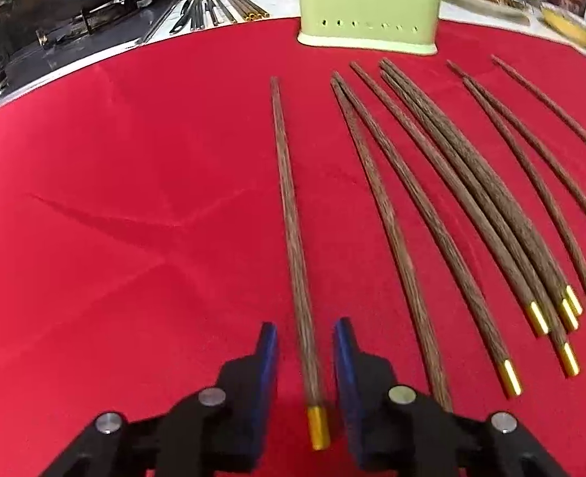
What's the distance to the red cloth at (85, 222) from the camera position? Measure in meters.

0.178

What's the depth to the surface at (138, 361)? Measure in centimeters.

12.8

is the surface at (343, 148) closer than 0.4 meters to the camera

yep

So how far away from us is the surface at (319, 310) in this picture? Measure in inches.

5.4

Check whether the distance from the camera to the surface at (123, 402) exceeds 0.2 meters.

nope

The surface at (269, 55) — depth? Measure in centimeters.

28.7

